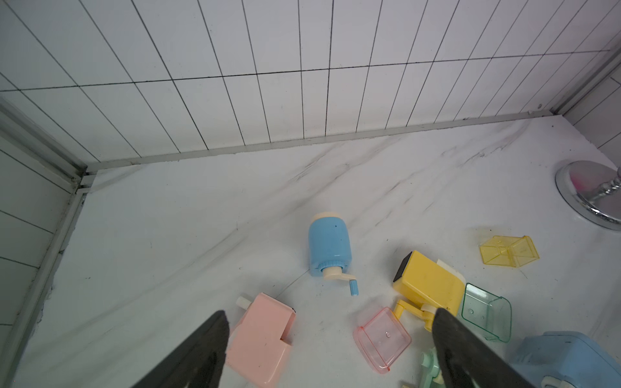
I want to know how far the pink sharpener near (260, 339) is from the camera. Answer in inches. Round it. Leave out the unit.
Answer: 10
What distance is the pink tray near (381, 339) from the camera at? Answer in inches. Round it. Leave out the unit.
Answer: 11
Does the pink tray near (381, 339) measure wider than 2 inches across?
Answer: yes
